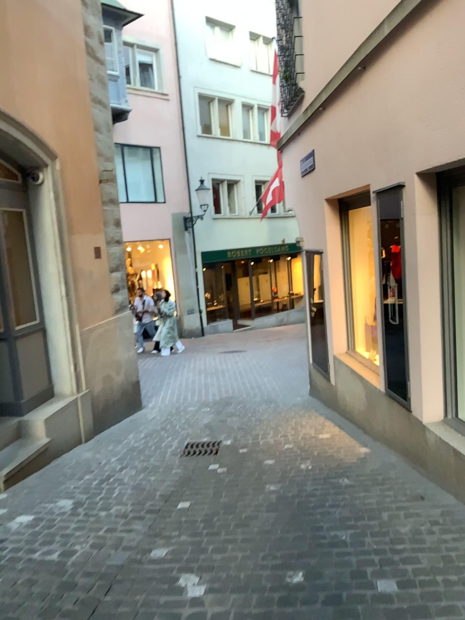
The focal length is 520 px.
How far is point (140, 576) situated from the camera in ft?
8.54

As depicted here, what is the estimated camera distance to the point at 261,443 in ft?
15.8

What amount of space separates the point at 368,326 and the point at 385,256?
70cm

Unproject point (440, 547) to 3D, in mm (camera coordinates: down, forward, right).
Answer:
(1227, 2607, 1052)

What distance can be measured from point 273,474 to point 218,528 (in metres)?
0.94

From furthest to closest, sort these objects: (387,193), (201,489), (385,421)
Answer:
(385,421), (387,193), (201,489)

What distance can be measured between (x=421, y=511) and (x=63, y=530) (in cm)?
217

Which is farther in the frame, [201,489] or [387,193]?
[387,193]

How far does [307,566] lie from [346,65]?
3869 millimetres

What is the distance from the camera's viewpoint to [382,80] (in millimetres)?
3840

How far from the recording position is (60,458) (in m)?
4.71

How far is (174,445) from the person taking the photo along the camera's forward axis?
4953mm

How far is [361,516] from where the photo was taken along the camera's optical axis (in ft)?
10.1

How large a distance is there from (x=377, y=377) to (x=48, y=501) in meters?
2.82

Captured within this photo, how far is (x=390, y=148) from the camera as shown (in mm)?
3762

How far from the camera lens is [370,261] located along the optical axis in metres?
4.38

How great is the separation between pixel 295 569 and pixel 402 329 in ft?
7.41

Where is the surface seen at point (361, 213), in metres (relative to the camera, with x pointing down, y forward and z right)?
(-0.83, 4.76, 1.19)

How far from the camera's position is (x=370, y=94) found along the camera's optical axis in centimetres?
411

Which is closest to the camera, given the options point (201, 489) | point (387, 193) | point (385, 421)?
point (201, 489)

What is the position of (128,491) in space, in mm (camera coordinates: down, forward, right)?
(1387, 3818, -759)
